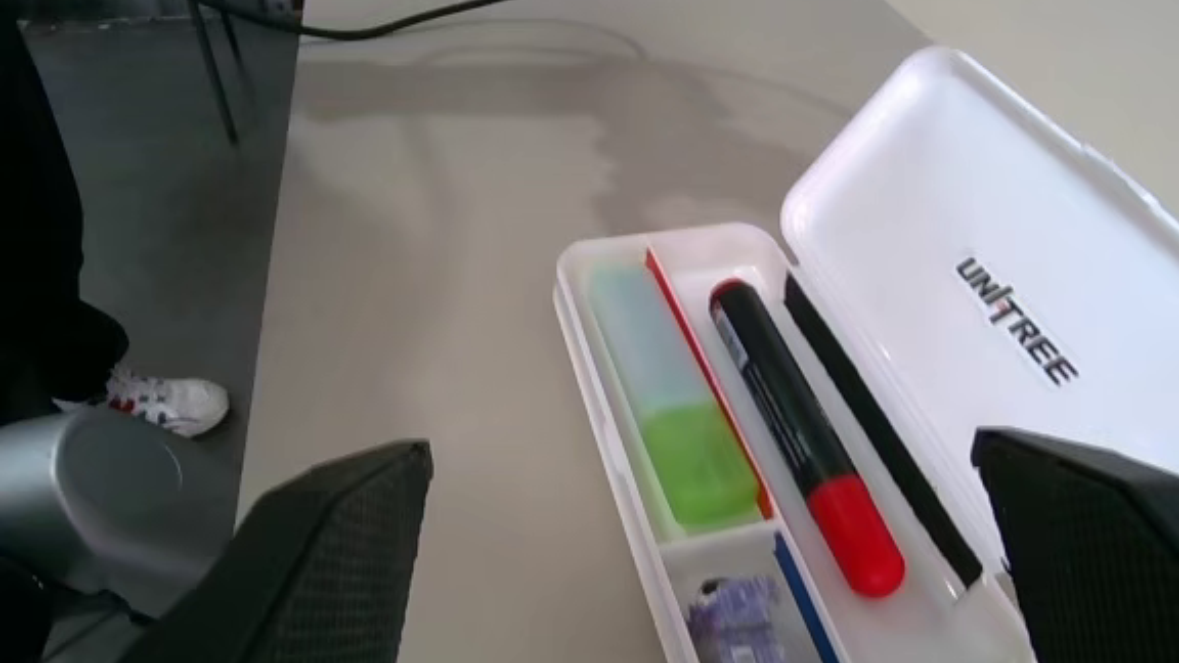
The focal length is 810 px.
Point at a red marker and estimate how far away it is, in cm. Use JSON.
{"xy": [844, 510], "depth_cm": 23.3}
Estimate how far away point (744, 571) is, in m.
0.236
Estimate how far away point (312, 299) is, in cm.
31.5
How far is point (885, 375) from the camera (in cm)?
27.2
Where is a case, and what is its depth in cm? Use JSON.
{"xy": [985, 279], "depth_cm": 25.6}
